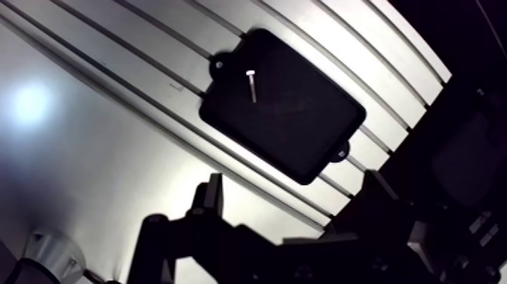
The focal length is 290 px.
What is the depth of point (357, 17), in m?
0.35
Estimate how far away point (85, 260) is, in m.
0.52
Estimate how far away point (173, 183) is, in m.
0.44
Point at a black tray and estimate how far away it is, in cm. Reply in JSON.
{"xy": [294, 128], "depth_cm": 41.1}
